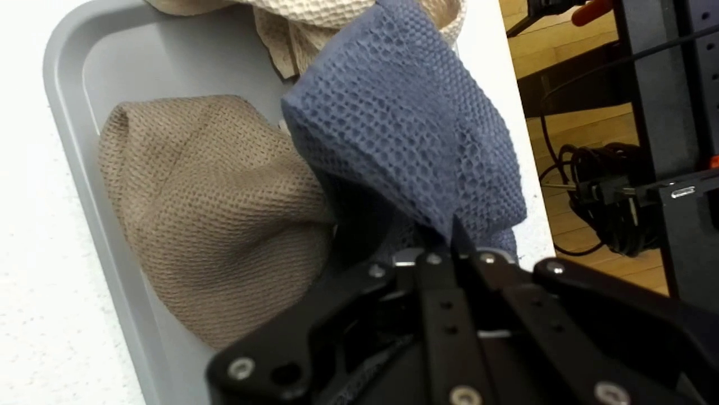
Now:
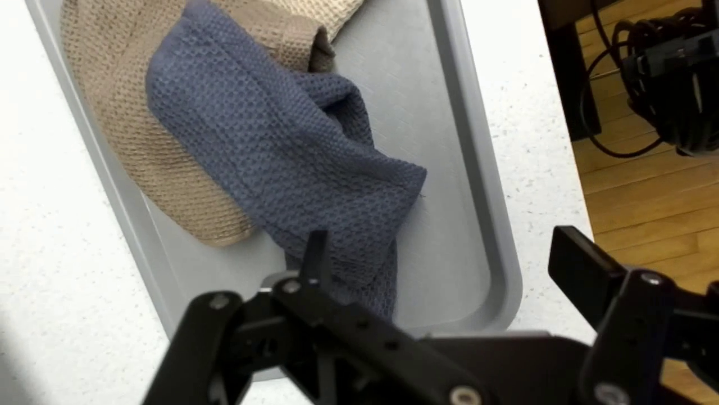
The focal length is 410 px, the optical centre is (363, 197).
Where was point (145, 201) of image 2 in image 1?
[151, 309]
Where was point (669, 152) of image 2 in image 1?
[588, 228]
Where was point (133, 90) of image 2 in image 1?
[179, 222]
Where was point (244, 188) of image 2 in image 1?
hidden
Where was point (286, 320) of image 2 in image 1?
on the gripper
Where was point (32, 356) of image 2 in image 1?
out of view
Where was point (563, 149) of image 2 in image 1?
hidden
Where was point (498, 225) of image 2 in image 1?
hidden
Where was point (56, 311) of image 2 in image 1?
out of view
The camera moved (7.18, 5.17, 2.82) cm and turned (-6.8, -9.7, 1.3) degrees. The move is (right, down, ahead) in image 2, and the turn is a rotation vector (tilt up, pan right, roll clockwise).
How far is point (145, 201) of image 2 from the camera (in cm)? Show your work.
Same point in image 1: (151, 309)
Lens distortion: small
With the camera's turn undone = (151, 309) rotated by (6.8, 9.7, -1.3) degrees = (238, 256)
Parallax in x = 238 − 145 = 93 px
Pixels from centre = 238 − 363 = -125 px
Depth = (focal length × move right − pixels from centre × move ahead) ÷ parallax = (410 × 7.18 − (-125) × 2.82) ÷ 93 = (2943.8 − (-352.5)) ÷ 93 = 3296.3 ÷ 93 = 35.4 cm
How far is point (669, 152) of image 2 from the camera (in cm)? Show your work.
Same point in image 1: (588, 228)
Lens distortion: small
With the camera's turn undone = (588, 228) rotated by (6.8, 9.7, -1.3) degrees = (688, 173)
Parallax in y = 173 − 152 = 21 px
Pixels from centre = 173 − 197 = -24 px
Depth = (focal length × move down − pixels from centre × move ahead) ÷ parallax = (410 × 5.17 − (-24) × 2.82) ÷ 21 = (2119.7 − (-67.68)) ÷ 21 = 2187.38 ÷ 21 = 104.2 cm
